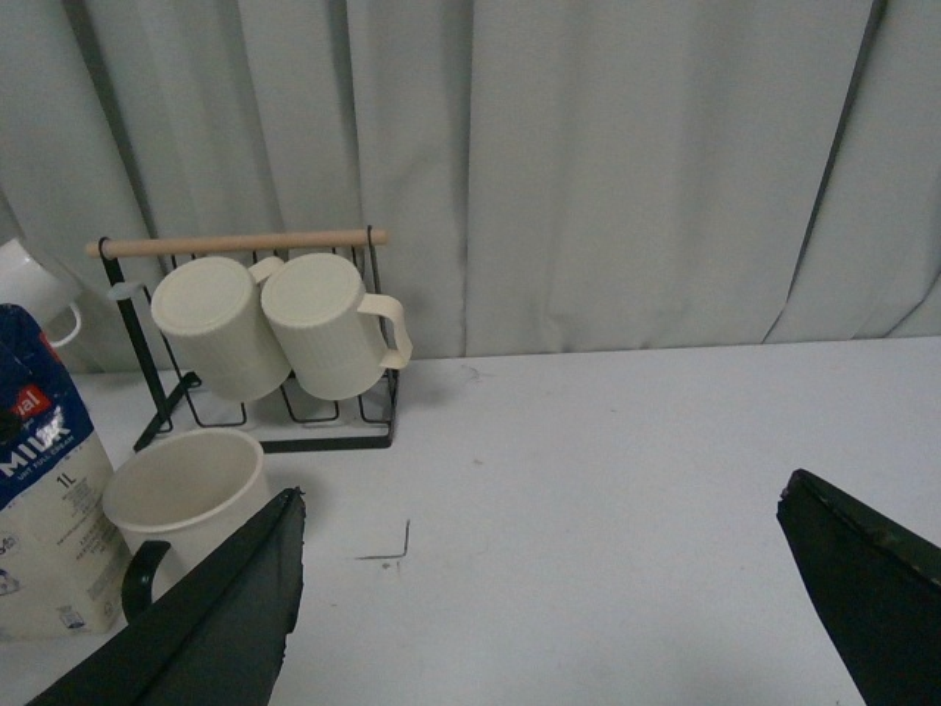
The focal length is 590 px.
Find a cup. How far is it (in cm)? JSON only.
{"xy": [318, 308], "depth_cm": 41.8}
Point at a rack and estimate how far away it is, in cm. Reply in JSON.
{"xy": [321, 430], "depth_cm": 53.1}
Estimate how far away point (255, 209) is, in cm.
52.5
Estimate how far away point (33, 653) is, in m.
0.356
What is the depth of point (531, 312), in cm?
60.5
